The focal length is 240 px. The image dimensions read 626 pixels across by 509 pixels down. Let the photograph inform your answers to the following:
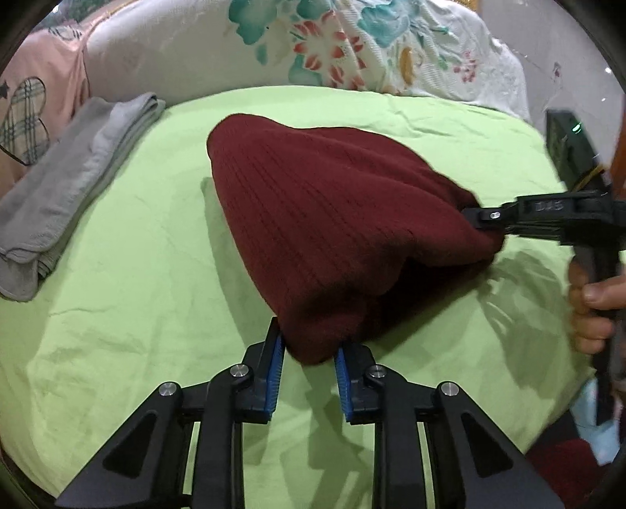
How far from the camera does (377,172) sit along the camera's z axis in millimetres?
151

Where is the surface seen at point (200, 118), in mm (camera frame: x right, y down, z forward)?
(-212, -284, 377)

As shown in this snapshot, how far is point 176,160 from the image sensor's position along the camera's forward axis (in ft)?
1.007

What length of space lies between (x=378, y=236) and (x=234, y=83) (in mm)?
573

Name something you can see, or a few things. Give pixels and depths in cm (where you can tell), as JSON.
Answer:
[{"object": "light green sheet", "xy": [129, 274], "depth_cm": 18.0}, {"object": "floral quilt", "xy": [313, 42]}, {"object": "folded grey garment", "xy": [74, 183]}, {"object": "dark red knit sweater", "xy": [333, 219], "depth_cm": 10.2}]

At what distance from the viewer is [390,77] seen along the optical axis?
1.525 ft

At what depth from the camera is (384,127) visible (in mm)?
394

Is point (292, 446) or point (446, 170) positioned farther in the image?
point (446, 170)

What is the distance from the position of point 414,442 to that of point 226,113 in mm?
515

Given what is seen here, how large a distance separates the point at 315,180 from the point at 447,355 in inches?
5.72

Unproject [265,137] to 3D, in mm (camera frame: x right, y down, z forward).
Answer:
(-31, -91, 156)

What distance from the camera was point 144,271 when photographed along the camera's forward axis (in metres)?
0.183

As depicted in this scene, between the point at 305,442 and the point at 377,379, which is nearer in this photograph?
the point at 377,379

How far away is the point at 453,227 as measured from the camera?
12.6 cm

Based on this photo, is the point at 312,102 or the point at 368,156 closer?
the point at 368,156

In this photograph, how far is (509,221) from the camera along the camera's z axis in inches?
5.77

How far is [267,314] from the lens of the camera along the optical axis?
16.4cm

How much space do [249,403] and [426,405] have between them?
56 millimetres
